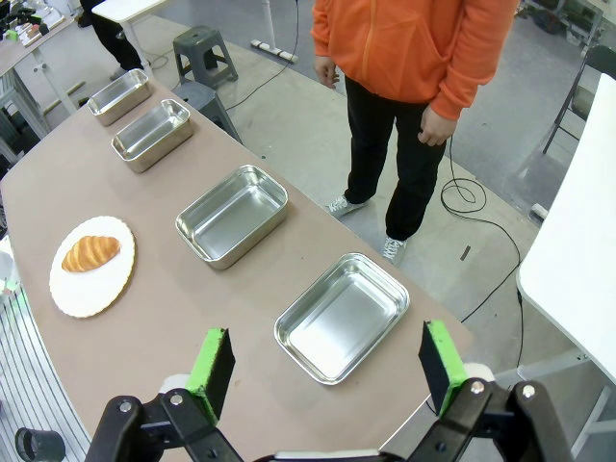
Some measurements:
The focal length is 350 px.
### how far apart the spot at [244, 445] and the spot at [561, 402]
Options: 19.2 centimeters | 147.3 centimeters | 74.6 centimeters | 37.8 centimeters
147.3 centimeters

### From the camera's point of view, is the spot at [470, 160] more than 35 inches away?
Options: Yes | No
Yes

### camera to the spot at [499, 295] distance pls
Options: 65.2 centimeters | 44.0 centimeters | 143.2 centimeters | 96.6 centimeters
143.2 centimeters

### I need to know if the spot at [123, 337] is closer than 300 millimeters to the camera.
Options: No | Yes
No

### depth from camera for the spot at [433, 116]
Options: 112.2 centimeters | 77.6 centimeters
77.6 centimeters

